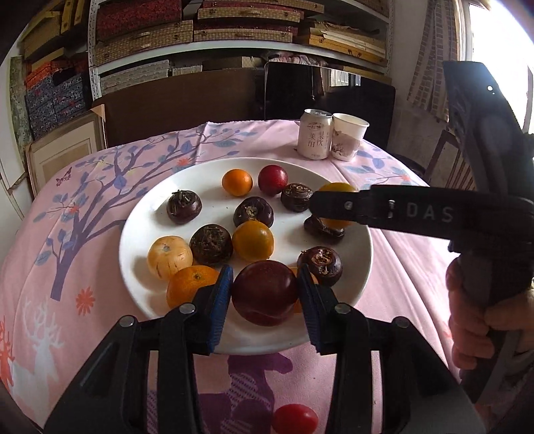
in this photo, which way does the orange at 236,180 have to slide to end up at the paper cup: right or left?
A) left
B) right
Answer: B
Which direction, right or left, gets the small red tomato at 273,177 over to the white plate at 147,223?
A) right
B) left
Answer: B
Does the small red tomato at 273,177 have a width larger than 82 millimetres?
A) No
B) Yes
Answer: A
